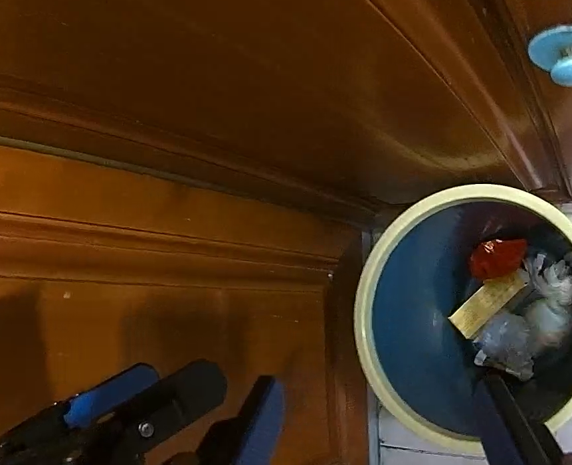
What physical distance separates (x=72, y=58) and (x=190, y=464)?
0.188 metres

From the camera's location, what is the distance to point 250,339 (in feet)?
1.394

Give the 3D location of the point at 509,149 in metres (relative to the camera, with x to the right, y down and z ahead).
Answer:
(0.165, -0.067, 0.269)

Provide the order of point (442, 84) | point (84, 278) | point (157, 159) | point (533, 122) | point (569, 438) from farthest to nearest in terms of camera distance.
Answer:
point (569, 438) > point (157, 159) > point (84, 278) > point (533, 122) > point (442, 84)

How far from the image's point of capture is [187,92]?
22.0 centimetres

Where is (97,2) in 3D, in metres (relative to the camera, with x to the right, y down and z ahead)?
(-0.081, -0.093, 0.134)

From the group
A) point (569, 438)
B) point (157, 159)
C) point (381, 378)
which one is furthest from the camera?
point (569, 438)

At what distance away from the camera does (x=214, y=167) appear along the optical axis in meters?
0.359

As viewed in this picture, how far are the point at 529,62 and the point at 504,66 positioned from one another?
0.060 feet

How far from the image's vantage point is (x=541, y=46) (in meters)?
0.127

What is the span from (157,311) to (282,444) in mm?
216

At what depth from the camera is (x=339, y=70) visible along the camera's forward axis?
19.4 centimetres

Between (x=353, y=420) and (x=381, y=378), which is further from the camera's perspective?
(x=353, y=420)

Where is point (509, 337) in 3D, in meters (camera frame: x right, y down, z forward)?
(0.288, 0.135, 0.458)

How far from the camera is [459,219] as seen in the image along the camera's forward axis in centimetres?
38.4

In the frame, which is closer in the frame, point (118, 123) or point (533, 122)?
point (533, 122)

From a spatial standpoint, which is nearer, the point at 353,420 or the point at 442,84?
the point at 442,84

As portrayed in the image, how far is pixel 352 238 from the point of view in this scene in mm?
589

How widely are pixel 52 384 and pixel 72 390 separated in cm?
1.9

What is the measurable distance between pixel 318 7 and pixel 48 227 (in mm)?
251

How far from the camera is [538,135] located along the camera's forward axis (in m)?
0.235

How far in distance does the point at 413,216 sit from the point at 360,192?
0.103 metres

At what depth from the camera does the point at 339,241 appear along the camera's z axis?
1.858 feet
